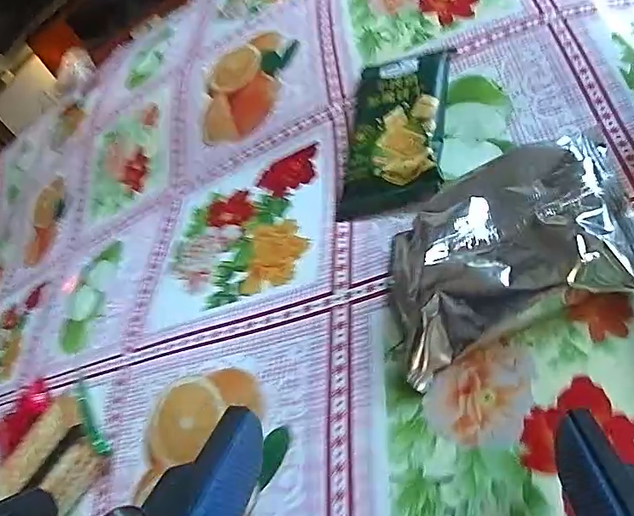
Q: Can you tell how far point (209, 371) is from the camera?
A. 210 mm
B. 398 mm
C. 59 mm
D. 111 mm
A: A
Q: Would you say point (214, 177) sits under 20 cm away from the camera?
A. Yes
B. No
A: B
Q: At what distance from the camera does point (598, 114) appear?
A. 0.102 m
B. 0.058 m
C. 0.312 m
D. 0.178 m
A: D
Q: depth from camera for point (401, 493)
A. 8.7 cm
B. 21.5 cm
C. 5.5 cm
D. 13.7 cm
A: D
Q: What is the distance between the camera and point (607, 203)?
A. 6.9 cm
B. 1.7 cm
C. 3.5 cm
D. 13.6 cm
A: D
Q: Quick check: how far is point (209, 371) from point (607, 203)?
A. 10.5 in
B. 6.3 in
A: B
